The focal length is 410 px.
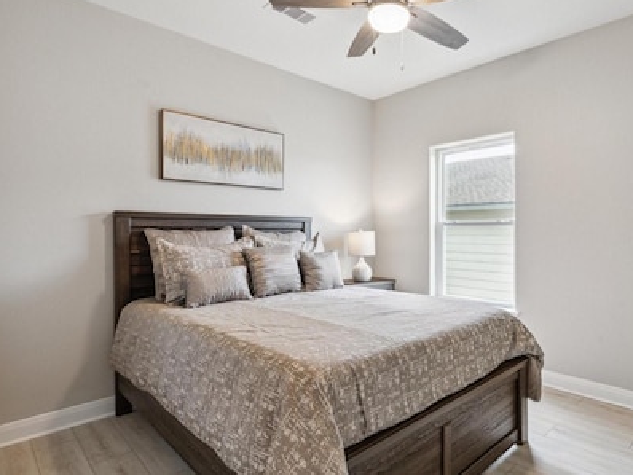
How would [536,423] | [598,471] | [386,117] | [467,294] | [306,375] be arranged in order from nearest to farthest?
[306,375] → [598,471] → [536,423] → [467,294] → [386,117]

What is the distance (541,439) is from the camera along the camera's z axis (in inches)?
89.0

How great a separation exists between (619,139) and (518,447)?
2.17 meters

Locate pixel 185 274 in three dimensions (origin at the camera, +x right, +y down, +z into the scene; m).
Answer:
(-0.79, 0.23, 2.76)

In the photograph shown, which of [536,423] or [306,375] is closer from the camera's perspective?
[306,375]

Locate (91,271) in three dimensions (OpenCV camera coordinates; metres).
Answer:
(-1.44, 0.22, 2.98)

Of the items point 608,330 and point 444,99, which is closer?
point 608,330

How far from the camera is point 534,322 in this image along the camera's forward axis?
3.10 meters

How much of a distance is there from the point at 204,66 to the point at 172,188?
1.03m

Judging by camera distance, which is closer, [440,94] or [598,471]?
[598,471]

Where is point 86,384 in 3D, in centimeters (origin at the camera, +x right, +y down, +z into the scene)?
(-145, 96, 297)

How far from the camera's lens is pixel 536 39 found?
9.52 ft

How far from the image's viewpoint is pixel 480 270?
362 centimetres

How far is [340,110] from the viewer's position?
170 inches

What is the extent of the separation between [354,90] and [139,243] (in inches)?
102

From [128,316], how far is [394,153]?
9.52 ft

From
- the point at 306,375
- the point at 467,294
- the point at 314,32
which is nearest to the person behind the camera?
the point at 306,375

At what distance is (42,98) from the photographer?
9.16 feet

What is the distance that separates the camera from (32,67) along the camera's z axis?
2765 mm

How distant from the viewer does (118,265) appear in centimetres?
301

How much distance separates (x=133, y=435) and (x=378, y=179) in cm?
318

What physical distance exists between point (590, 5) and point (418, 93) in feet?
5.93

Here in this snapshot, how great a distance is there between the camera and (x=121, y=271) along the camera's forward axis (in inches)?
119
